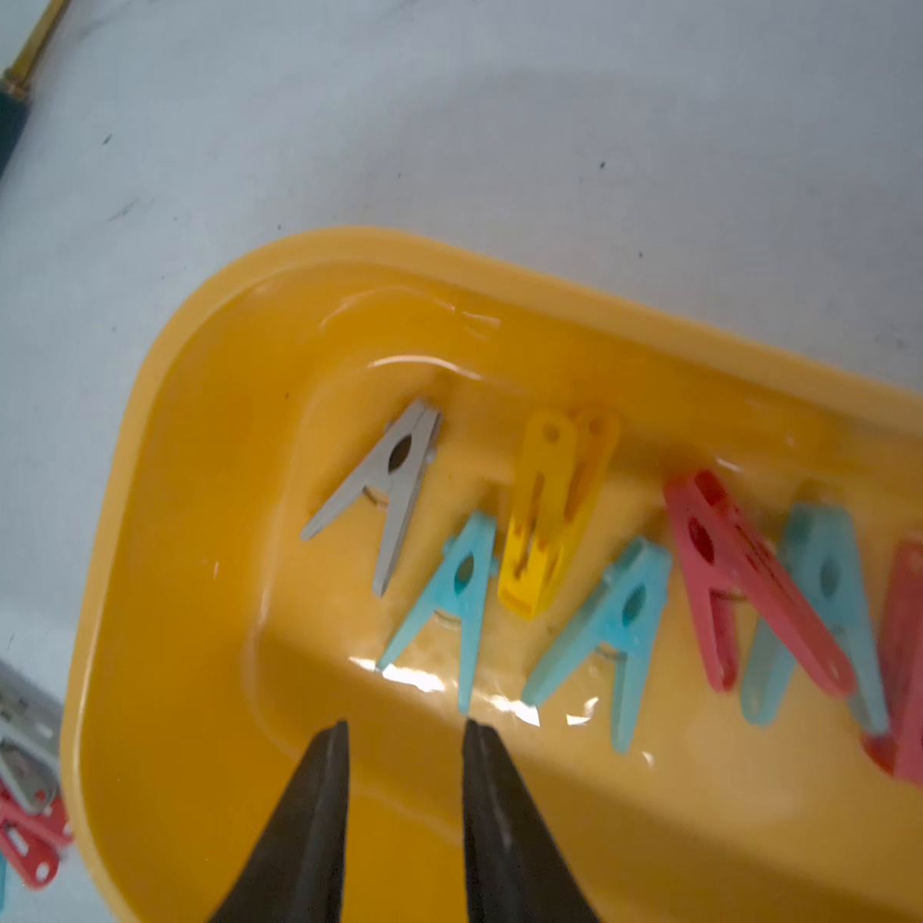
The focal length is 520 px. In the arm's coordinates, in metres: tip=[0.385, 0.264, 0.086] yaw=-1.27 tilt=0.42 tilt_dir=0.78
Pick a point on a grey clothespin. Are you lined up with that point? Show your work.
Grey clothespin: pixel (391, 472)
Where the gripper would land: (454, 620)
Offset right in the picture: about -0.020 m
Offset up in the picture: about 0.041 m
Picture right, in the arm's axes = (cos(yaw), sin(yaw)) = (cos(-1.27), sin(-1.27)) = (0.296, -0.955)
Picture up, in the arm's axes = (-sin(yaw), cos(yaw)) = (0.955, 0.296)
Move = offset right * picture right + offset up * picture up = -0.020 * (0.296, -0.955) + 0.041 * (0.955, 0.296) = (0.033, 0.031) m
New position = tip + move = (0.385, 0.264) + (0.033, 0.031) = (0.418, 0.295) m
Distance to move = sqrt(0.033^2 + 0.031^2) = 0.045 m
Lined up (within 0.02 m)? 0.045 >= 0.02, so no
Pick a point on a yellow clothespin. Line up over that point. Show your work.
Yellow clothespin: pixel (565, 447)
Where the gripper would land: (454, 620)
Offset right in the picture: about 0.029 m
Offset up in the picture: about 0.051 m
Picture right, in the arm's axes = (cos(yaw), sin(yaw)) = (cos(-1.27), sin(-1.27)) = (0.296, -0.955)
Picture up, in the arm's axes = (-sin(yaw), cos(yaw)) = (0.955, 0.296)
Move = offset right * picture right + offset up * picture up = 0.029 * (0.296, -0.955) + 0.051 * (0.955, 0.296) = (0.057, -0.013) m
New position = tip + move = (0.385, 0.264) + (0.057, -0.013) = (0.442, 0.251) m
Distance to move = sqrt(0.057^2 + (-0.013)^2) = 0.058 m
Lined up to begin with (within 0.02 m)? 0.058 >= 0.02, so no
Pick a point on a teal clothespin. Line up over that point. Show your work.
Teal clothespin: pixel (617, 620)
Where the gripper would land: (454, 620)
Offset right in the picture: about 0.046 m
Offset up in the picture: about 0.006 m
Picture right, in the arm's axes = (cos(yaw), sin(yaw)) = (cos(-1.27), sin(-1.27)) = (0.296, -0.955)
Picture up, in the arm's axes = (-sin(yaw), cos(yaw)) = (0.955, 0.296)
Move = offset right * picture right + offset up * picture up = 0.046 * (0.296, -0.955) + 0.006 * (0.955, 0.296) = (0.019, -0.042) m
New position = tip + move = (0.385, 0.264) + (0.019, -0.042) = (0.404, 0.222) m
Distance to move = sqrt(0.019^2 + (-0.042)^2) = 0.046 m
Lined up to begin with (within 0.02 m)? 0.046 >= 0.02, so no
